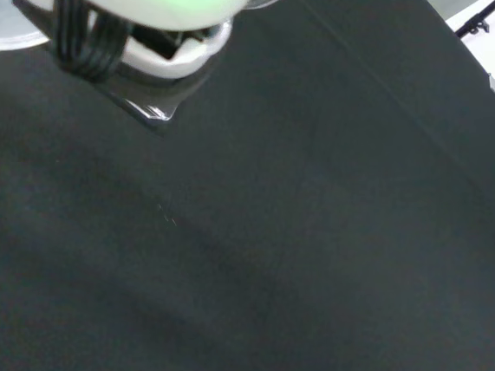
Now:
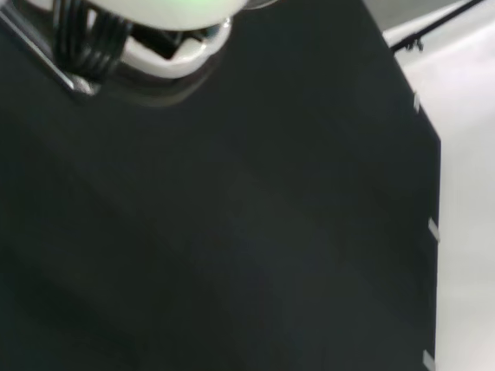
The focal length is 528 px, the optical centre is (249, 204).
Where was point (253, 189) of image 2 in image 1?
[337, 193]
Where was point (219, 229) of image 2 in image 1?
[310, 237]
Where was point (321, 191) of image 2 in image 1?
[407, 186]
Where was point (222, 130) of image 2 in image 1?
[296, 139]
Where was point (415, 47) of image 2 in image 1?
[480, 29]
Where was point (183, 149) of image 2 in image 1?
[261, 162]
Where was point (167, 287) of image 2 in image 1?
[268, 300]
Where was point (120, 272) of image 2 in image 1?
[221, 290]
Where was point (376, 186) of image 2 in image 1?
[466, 174]
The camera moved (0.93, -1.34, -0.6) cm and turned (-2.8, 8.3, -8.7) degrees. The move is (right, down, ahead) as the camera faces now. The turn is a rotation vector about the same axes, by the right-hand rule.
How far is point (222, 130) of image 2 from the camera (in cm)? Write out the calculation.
In image 1: (296, 139)
Lens distortion: small
Corrected for the turn = (296, 139) rotated by (2.8, -8.3, 8.7) degrees = (231, 115)
Parallax in y = 115 − 130 = -15 px
Pixels from centre = 115 − 204 = -89 px
Depth = (focal length × move down − pixels from centre × move ahead) / parallax = (528 × (-1.34) − (-89) × (-0.6)) / (-15) = (-707.52 − 53.4) / (-15) = -760.92 / (-15) = 50.7 cm
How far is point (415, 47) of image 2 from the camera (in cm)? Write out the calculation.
In image 1: (480, 29)
Lens distortion: small
Corrected for the turn = (480, 29) rotated by (2.8, -8.3, 8.7) degrees = (421, 40)
Parallax in y = 40 − 47 = -7 px, too small to triangulate
Depth by eye ≈ 125.4 cm
